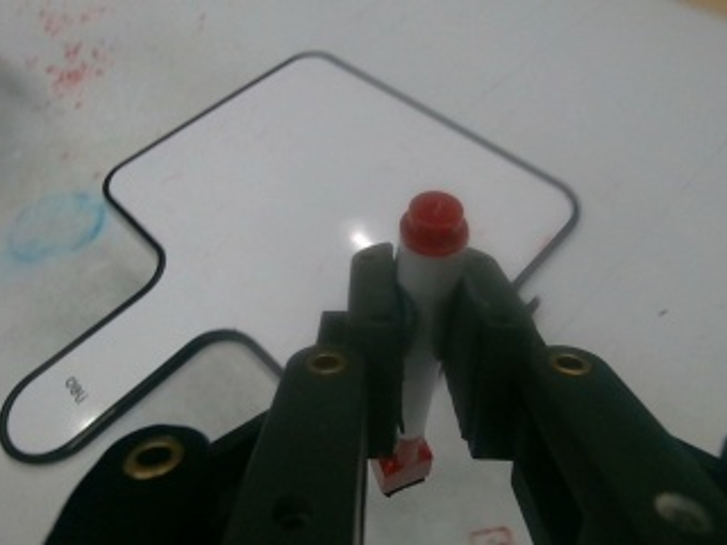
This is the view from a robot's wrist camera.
Input: Determine the distance from the white marker located at <421, 341> to the spot at <287, 148>. Round it. Reply in plain English.
Output: Somewhere around 20 cm.
Input: Tell me the distance from the viewpoint to the white marker located at <421, 341>. Round it. Reply in plain English.
Output: 10 cm from the camera.
Input: Any idea how far the spot at <148, 387> is from the spot at <210, 216>? Round it. Reply in plain English.
Output: About 9 cm.
Input: Give the depth of the spot at <210, 216> relative to the camera. Round it. Reply in plain English.
Output: The spot at <210, 216> sits about 25 cm away.
